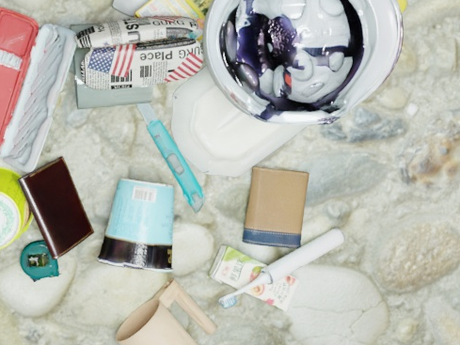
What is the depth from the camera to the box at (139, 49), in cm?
112.9
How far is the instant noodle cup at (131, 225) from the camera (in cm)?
120.6
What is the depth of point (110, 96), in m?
1.14
